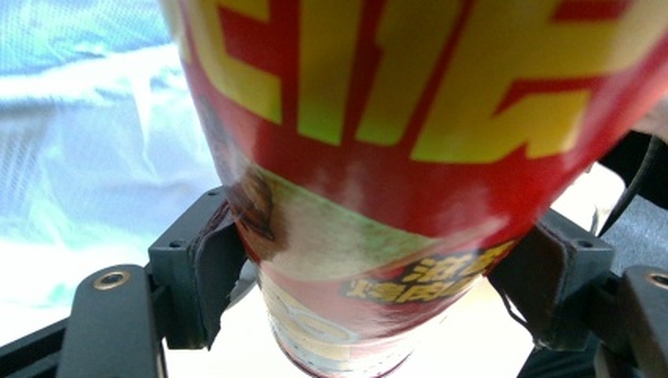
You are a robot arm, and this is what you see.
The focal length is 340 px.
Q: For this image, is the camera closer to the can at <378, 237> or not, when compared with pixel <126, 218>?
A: Yes
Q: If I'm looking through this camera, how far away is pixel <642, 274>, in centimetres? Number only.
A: 6.7
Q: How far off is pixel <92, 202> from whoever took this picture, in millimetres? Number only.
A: 326
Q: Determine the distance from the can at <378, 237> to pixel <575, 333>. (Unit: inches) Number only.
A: 2.3
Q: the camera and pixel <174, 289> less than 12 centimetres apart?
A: Yes
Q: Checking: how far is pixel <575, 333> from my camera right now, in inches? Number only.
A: 3.0
